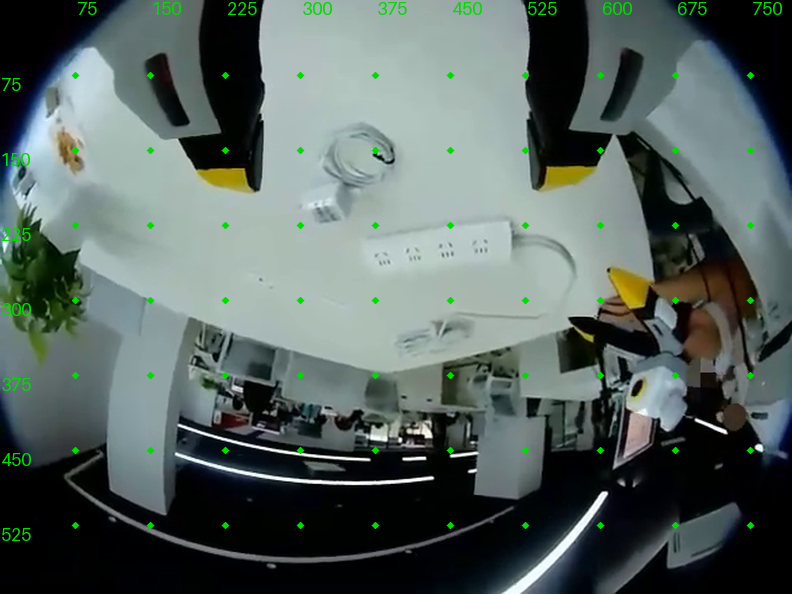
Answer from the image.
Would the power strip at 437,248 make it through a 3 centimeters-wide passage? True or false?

false

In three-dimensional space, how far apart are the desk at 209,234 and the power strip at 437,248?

I'd say 37.8 centimeters.

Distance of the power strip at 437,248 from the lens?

33.1 centimeters from the camera.

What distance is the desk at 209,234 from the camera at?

35.9 centimeters, roughly.

